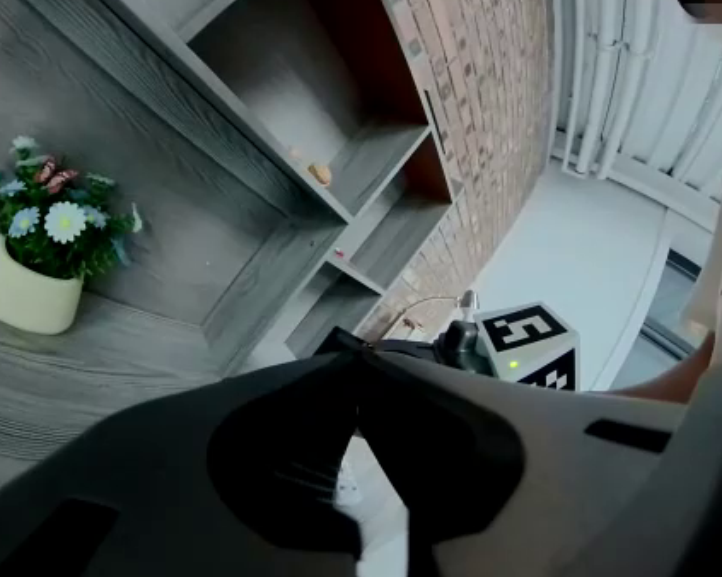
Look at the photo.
pixel (560, 263) distance from viewpoint ... 1614 mm
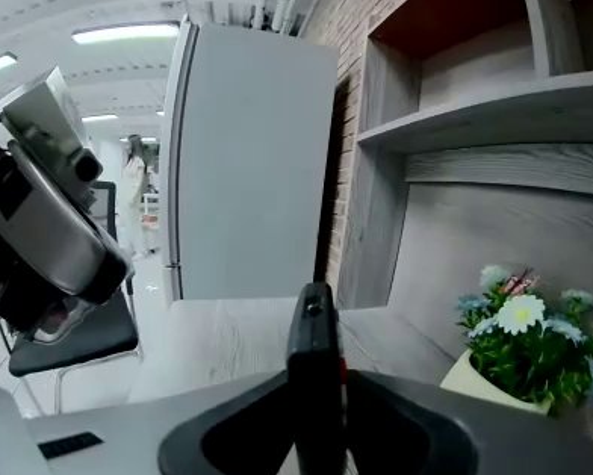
pixel (469, 105) distance from viewpoint ... 165 mm
